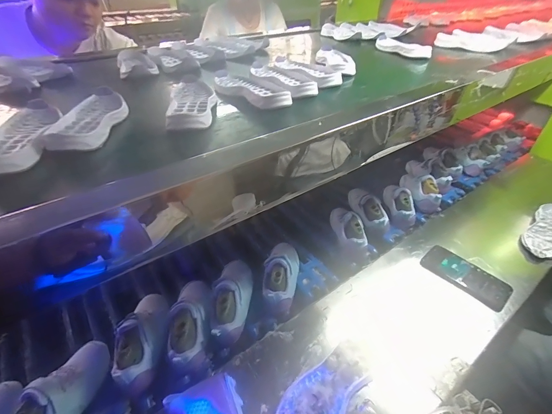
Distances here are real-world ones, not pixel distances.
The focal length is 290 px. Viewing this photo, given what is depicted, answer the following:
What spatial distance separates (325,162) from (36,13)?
101.8 cm

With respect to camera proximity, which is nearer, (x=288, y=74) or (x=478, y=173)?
(x=288, y=74)

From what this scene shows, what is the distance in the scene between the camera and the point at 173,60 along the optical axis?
681 mm

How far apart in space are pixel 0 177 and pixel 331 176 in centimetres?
97.6

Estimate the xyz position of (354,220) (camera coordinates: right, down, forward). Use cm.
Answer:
(18.7, 3.1, 69.3)

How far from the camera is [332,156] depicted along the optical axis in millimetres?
1126

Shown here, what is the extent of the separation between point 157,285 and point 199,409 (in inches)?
18.56

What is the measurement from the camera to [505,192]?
43.95 inches

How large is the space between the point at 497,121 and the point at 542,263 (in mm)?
869

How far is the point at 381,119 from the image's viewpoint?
1194 mm

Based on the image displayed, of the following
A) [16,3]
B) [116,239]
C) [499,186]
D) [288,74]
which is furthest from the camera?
[499,186]

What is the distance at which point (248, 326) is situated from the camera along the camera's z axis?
1.898 feet

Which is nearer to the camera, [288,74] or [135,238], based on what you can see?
[135,238]

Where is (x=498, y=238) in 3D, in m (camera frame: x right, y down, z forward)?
(0.597, 0.085, 0.787)

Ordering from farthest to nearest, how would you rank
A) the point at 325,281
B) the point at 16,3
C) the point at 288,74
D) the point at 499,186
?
the point at 499,186 > the point at 16,3 > the point at 325,281 > the point at 288,74

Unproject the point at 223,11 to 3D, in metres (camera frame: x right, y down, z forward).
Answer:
(-0.246, -0.921, 1.379)

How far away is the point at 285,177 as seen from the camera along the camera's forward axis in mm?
1167

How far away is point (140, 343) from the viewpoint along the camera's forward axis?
1.588 ft

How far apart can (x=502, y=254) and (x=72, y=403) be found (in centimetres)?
99.1

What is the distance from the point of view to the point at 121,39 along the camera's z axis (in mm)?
1015

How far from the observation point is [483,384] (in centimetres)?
76.4

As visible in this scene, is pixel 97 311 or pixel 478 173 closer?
pixel 97 311

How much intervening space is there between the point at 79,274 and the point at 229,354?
0.450m
